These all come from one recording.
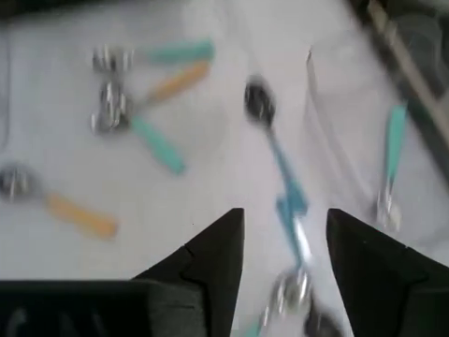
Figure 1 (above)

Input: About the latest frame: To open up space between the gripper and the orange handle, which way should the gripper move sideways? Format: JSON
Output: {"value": "right"}
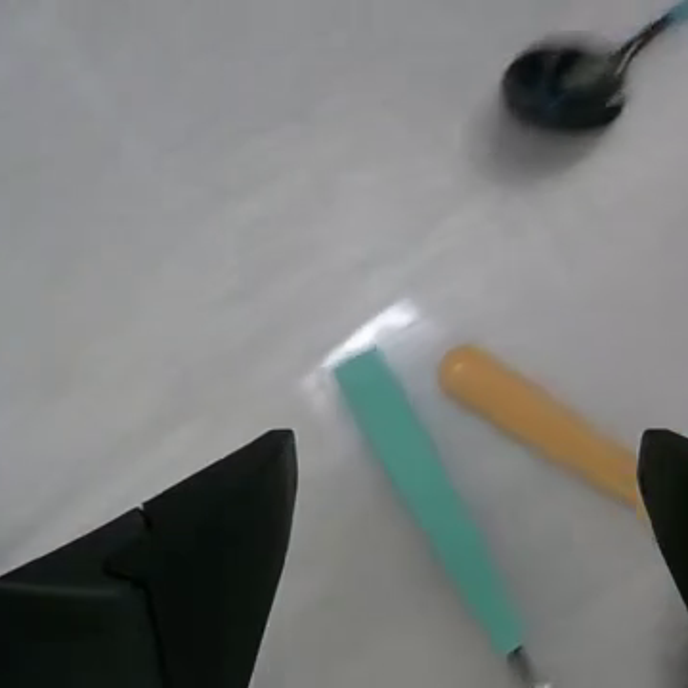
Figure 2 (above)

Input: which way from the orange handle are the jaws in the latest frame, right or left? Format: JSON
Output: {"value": "left"}
